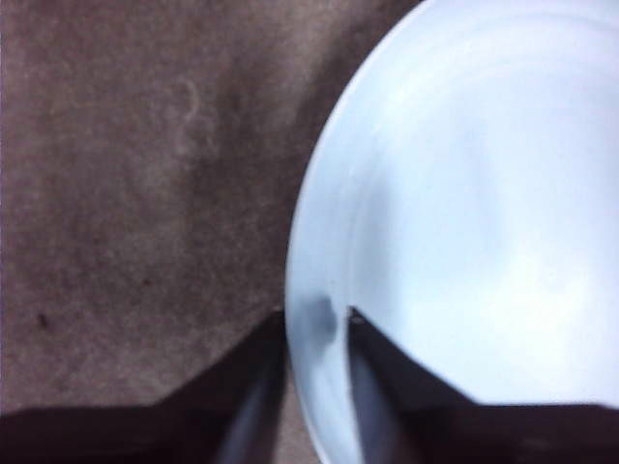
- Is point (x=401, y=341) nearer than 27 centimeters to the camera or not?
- yes
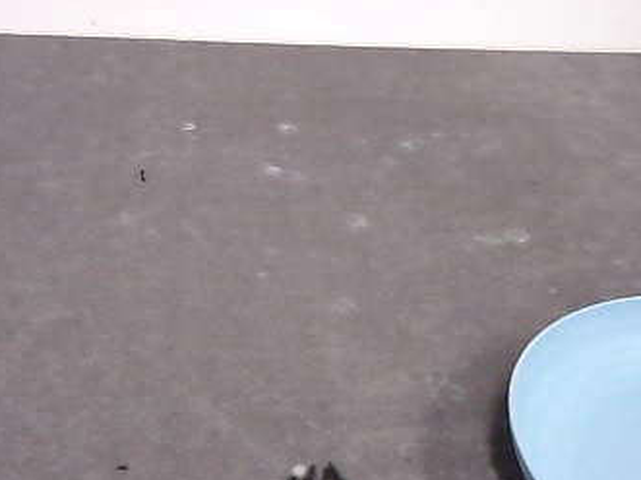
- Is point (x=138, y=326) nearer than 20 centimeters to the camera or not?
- no
